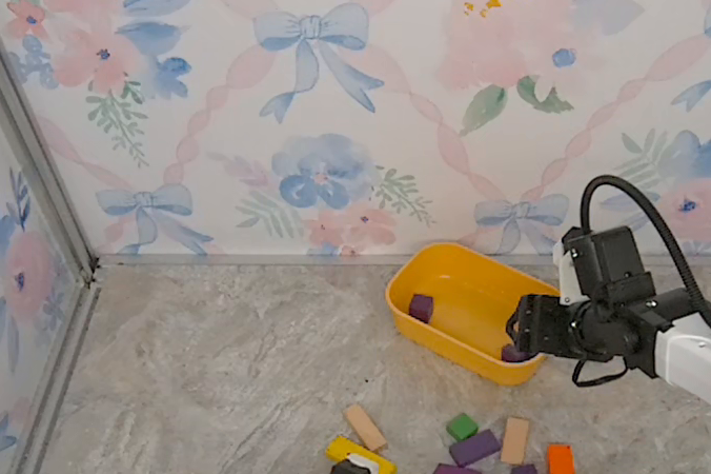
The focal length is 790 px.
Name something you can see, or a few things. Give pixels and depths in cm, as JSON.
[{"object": "natural wood brick", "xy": [514, 440], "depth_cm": 102.4}, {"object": "orange brick", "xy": [562, 461], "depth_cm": 99.5}, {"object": "natural wood brick", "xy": [368, 433], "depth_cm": 102.5}]
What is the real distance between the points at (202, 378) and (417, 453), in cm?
32.1
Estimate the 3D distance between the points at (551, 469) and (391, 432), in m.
0.21
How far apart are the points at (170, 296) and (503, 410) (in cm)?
53.1
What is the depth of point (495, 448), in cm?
102.1
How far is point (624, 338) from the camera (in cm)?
71.4
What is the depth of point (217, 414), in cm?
105.5
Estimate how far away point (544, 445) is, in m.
1.02
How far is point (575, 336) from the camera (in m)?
0.83
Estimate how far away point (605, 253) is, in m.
0.76
